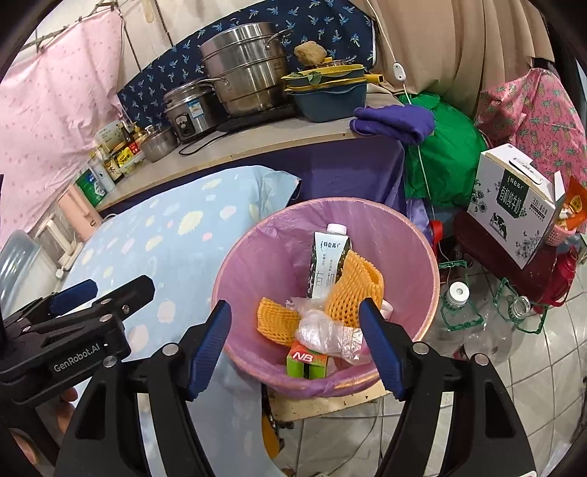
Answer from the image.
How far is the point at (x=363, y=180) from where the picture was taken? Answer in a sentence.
The distance from the camera to the point at (x=363, y=180) is 63.3 cm.
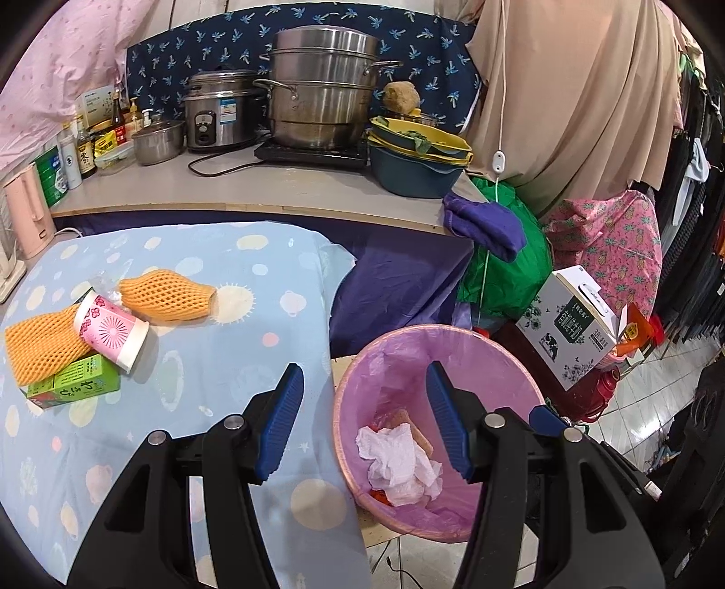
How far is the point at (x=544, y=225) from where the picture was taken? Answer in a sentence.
The distance from the camera to the point at (x=544, y=225) is 87.2 cm.
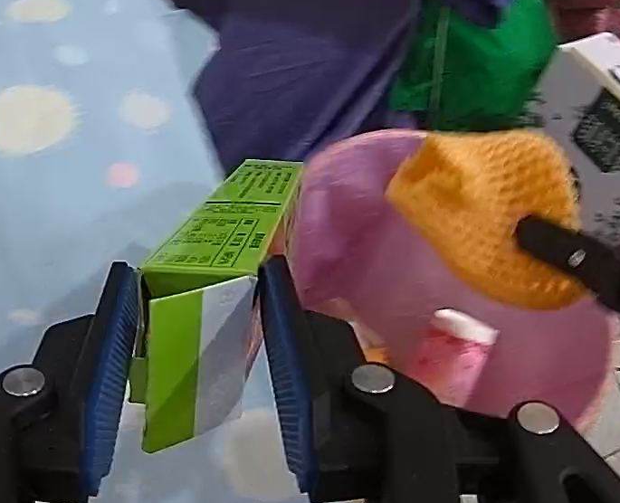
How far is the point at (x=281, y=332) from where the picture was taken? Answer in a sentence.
The distance from the camera to the point at (x=281, y=332) is 9.8 cm.
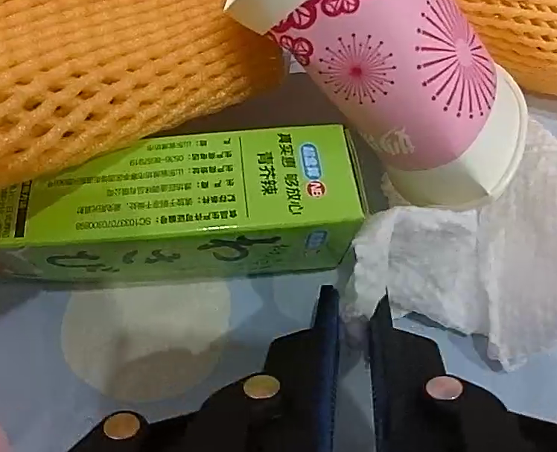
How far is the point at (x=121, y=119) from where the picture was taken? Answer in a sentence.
The distance from the camera to the point at (x=121, y=119) is 10.1 cm.
